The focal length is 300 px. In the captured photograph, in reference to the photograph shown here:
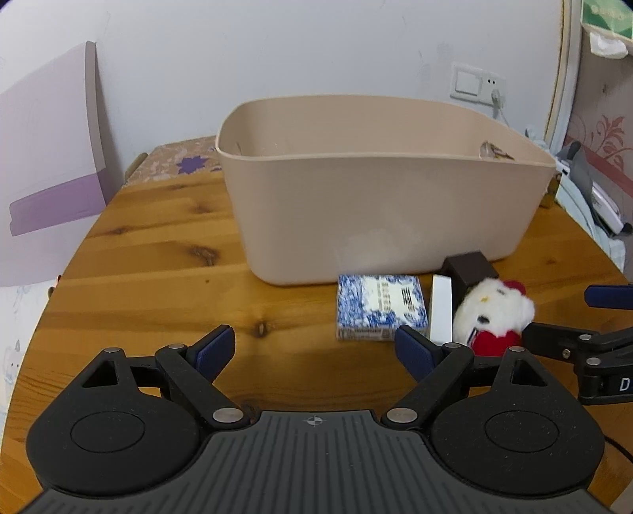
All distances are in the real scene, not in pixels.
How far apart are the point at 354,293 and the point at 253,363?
3.45 inches

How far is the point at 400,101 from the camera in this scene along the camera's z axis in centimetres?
32.4

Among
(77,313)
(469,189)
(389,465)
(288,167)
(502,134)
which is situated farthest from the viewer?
(502,134)

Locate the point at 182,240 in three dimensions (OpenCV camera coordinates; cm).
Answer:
(-14.3, -2.0, 29.8)

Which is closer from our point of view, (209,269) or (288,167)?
(288,167)

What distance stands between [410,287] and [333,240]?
0.227 feet

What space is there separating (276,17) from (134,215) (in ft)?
1.484

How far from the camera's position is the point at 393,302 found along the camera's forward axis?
0.671 feet

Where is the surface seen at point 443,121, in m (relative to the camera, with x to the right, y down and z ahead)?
(0.172, -0.184, 0.339)

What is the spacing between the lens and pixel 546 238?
304 millimetres

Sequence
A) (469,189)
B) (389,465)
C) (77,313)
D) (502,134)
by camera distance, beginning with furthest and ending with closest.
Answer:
(502,134), (77,313), (469,189), (389,465)

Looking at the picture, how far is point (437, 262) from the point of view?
0.236 m

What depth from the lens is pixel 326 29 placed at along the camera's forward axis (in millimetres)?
458

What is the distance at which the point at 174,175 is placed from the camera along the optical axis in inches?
16.85

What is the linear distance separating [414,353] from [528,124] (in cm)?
89.5

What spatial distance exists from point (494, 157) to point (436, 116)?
0.315ft

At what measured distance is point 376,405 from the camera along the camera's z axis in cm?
16.9

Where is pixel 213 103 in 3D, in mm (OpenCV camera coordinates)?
(-212, -324, 528)

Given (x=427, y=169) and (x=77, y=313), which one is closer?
(x=427, y=169)

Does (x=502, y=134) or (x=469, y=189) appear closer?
(x=469, y=189)

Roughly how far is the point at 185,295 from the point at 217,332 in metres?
0.132

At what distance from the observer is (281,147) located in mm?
343

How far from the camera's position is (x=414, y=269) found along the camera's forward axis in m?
0.239
